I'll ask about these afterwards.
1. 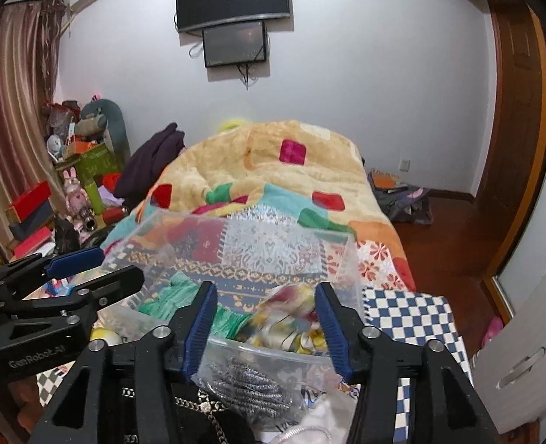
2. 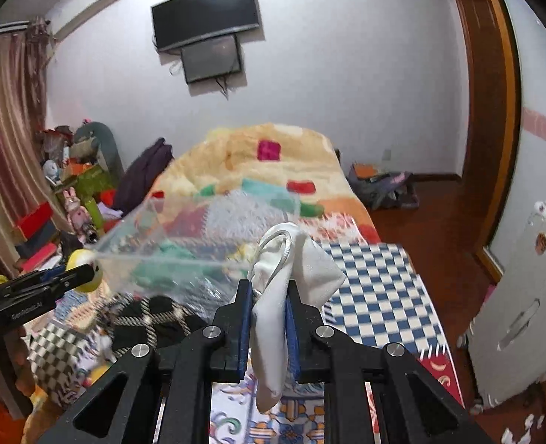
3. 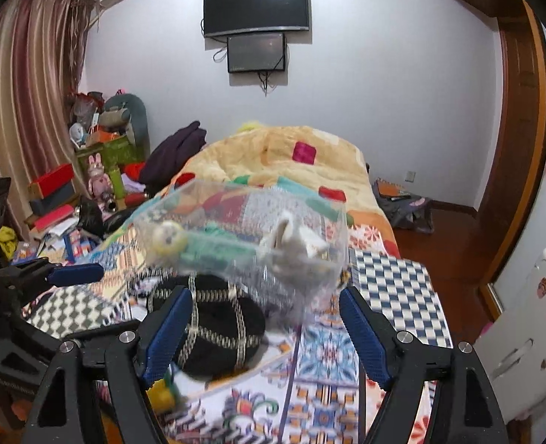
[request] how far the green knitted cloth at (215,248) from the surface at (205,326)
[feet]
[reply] 0.3
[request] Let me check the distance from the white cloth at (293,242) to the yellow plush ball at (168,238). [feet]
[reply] 0.5
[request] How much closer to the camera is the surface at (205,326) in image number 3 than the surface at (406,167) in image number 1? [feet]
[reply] 4.5
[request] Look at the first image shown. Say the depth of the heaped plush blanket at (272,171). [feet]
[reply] 2.2
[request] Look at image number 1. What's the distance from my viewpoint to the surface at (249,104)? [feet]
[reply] 4.6
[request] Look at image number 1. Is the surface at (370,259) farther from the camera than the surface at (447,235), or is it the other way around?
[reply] surface at (447,235)
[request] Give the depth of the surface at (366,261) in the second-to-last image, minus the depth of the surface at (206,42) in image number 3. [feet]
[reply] -3.1
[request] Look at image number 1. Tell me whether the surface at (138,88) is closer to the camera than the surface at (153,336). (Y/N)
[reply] N
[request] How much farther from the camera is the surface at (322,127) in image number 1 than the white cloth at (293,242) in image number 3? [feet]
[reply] 4.1
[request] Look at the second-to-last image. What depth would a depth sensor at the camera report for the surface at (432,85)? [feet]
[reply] 4.2
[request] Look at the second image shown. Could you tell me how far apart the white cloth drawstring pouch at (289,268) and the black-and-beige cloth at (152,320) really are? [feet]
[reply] 0.5
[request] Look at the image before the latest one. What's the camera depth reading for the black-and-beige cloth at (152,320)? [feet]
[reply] 0.6
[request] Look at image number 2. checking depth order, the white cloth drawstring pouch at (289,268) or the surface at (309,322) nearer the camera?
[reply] surface at (309,322)
